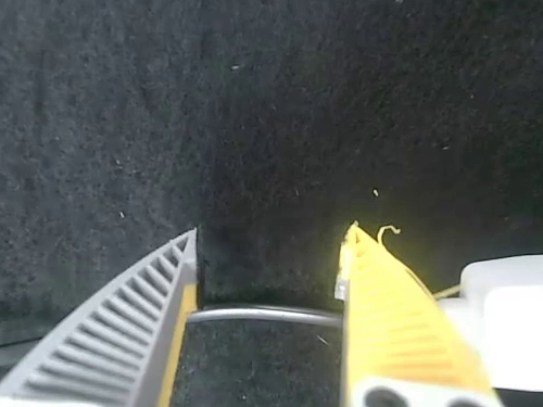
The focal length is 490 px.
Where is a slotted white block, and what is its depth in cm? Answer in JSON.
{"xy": [537, 319], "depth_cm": 11.3}
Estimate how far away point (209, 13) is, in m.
0.120
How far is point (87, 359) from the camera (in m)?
0.082
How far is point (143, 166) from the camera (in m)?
0.128
